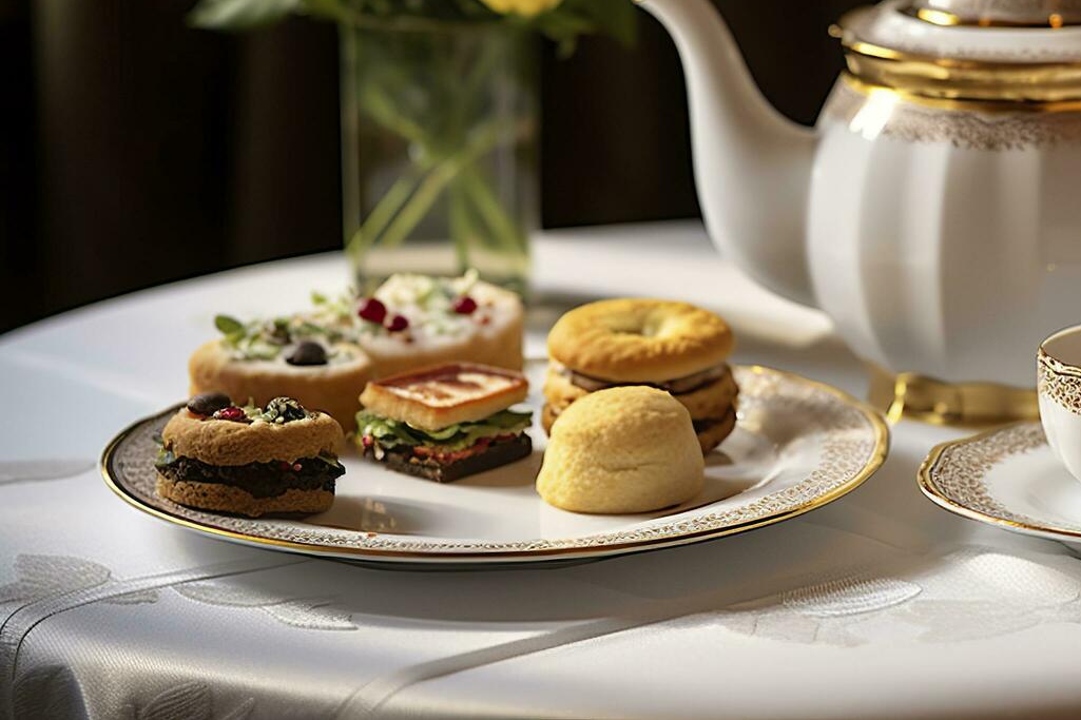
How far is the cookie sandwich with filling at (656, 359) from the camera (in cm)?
111.2
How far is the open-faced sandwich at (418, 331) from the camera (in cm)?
117.3
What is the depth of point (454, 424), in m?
1.10
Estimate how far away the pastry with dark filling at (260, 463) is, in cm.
104.5
